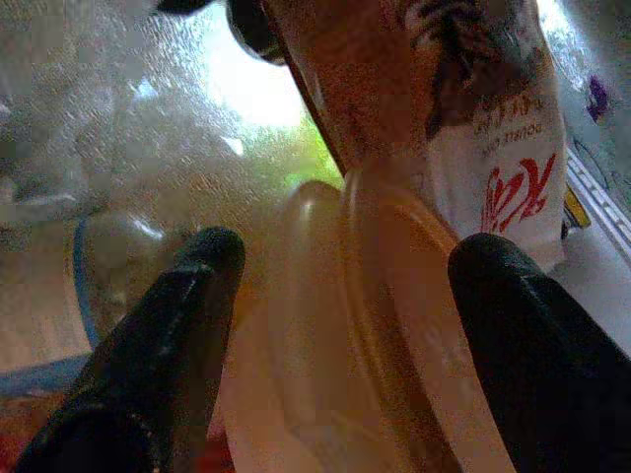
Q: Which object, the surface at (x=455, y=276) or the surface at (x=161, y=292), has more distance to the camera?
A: The surface at (x=455, y=276).
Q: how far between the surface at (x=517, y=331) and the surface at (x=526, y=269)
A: 0.6 inches.
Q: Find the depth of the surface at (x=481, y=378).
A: 3.3 inches.
